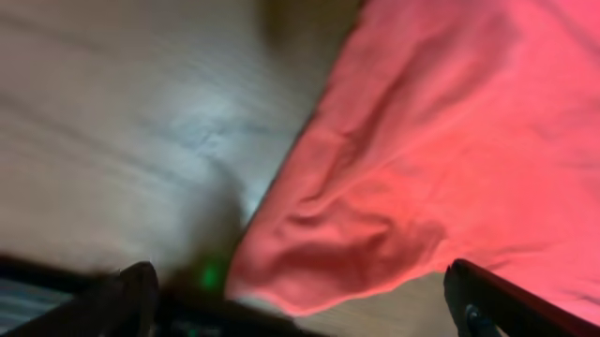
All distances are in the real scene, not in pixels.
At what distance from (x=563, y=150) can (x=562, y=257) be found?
0.127 meters

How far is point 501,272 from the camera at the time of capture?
30.4cm

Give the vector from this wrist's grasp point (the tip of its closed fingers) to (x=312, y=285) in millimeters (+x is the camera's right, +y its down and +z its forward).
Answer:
(10, 69, 174)

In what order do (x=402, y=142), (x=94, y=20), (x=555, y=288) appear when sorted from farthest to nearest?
(x=555, y=288)
(x=402, y=142)
(x=94, y=20)

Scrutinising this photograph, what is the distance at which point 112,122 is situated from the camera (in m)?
0.212

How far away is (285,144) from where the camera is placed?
22.9cm

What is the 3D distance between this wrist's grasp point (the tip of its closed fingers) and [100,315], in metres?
0.052

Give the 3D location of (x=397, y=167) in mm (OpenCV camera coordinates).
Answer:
(76, -2, 242)

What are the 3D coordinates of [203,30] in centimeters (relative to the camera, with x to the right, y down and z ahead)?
(-6.2, -8.8, 19.1)

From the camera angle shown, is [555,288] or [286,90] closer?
[286,90]

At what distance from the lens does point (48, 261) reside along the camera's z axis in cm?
26.0

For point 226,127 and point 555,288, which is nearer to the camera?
point 226,127

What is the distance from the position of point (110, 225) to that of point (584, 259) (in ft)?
1.471

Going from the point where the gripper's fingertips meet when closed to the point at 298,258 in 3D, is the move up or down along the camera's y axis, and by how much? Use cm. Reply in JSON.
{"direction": "down", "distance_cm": 4.6}

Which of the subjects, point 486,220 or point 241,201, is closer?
point 241,201

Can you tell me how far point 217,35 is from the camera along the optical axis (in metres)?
0.192

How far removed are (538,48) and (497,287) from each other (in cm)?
20.9

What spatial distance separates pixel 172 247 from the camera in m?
0.263

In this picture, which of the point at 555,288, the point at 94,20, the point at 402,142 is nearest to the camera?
the point at 94,20

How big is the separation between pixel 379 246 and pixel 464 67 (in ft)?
0.523

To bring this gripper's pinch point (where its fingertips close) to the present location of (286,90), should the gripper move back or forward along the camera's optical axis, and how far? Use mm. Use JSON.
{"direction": "forward", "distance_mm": 116}

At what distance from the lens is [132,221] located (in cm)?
24.8

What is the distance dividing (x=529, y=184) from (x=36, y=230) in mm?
414

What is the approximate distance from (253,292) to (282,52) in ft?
0.676

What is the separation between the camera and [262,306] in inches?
11.89

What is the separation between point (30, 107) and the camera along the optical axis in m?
0.204

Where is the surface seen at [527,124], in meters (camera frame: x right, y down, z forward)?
(0.174, -0.034, 0.233)
